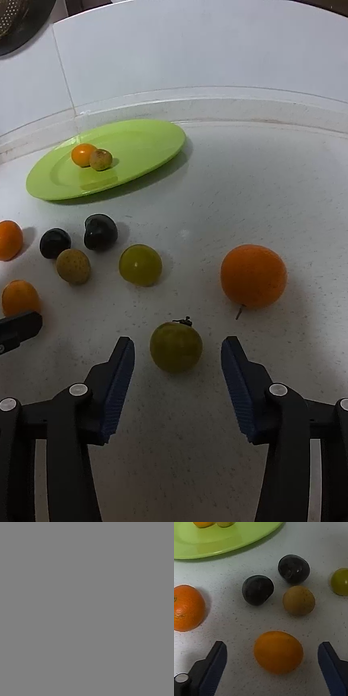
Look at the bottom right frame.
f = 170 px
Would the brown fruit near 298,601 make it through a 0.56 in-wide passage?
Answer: Nope
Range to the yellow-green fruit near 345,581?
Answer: Approx. 15.0 cm
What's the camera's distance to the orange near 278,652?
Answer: Approx. 11.0 cm
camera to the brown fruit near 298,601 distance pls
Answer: Approx. 13.9 cm
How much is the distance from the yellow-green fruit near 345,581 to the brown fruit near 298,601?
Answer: Approx. 5.1 cm
